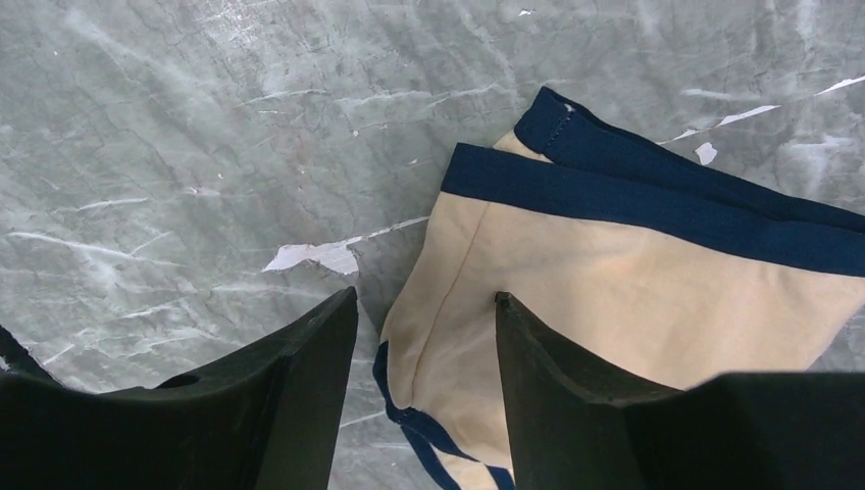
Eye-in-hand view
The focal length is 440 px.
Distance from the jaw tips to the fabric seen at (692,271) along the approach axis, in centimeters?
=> 0.9
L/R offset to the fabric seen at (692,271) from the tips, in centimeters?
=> 9.3 to the right
